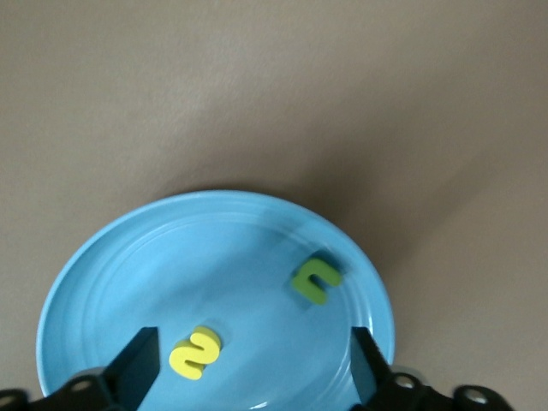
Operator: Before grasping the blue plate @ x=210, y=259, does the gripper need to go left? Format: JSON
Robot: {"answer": true}
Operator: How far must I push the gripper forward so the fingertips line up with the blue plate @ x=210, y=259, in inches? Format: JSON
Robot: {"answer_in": 1.1}
